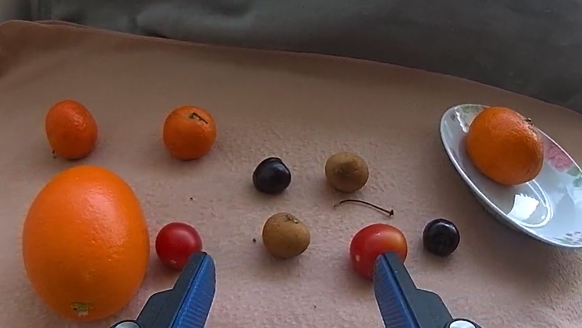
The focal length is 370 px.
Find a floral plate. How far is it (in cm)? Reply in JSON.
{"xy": [556, 209], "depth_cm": 27.1}
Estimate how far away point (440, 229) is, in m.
0.215
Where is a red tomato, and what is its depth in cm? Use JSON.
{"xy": [379, 238], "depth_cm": 19.3}
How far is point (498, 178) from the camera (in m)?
0.269
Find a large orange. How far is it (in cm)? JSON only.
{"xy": [86, 243], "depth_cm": 12.7}
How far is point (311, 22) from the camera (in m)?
0.323
